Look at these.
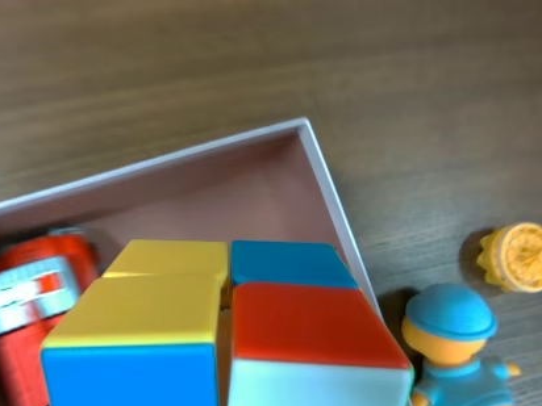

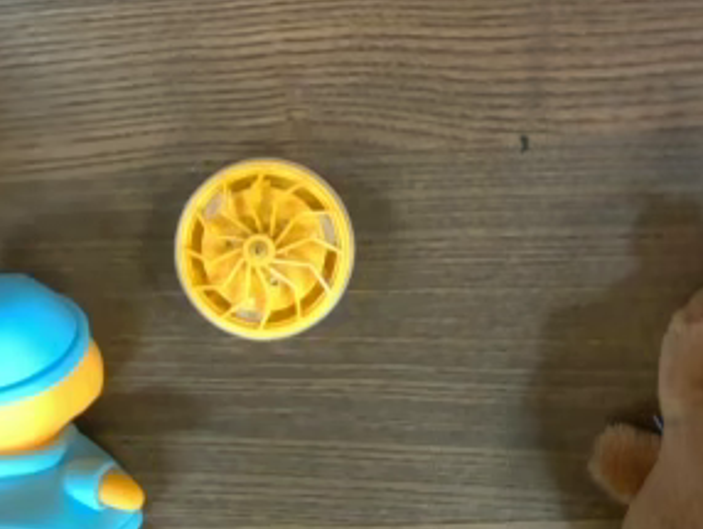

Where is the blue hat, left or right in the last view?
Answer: left
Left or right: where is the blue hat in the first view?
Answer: right
